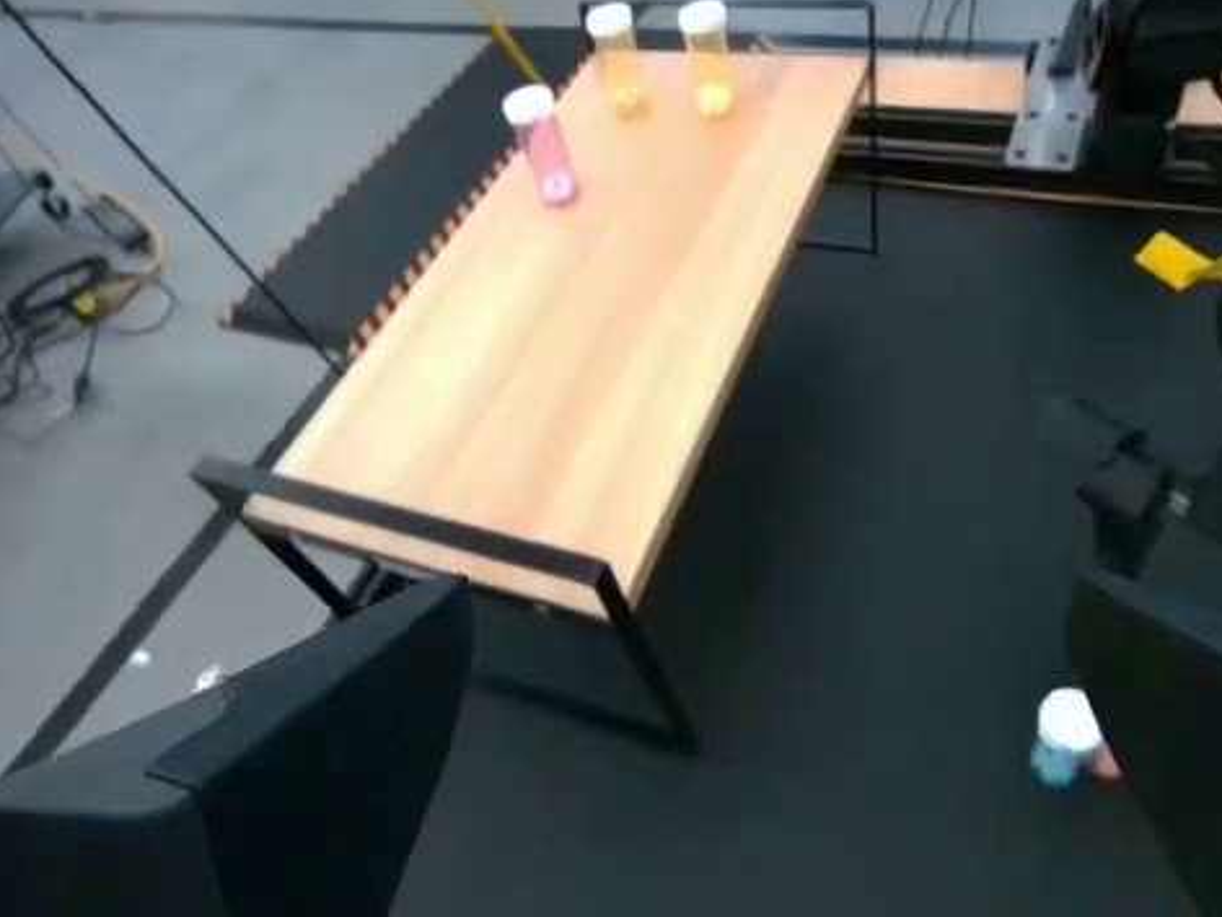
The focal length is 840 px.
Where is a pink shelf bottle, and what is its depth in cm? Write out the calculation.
Location: (529, 104)
Opposite edges: (523, 87), (562, 204)
Size in pixels = sqrt((562 - 523)^2 + (204 - 87)^2) = 123 px
True size ≈ 6.6 cm
Depth = focal length * true size / size in pixels = 840 * 6.6 / 123 = 45.1 cm
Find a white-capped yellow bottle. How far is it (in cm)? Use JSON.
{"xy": [708, 24], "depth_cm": 47.2}
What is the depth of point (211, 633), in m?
1.60
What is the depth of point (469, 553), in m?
0.31
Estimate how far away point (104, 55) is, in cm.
336.6
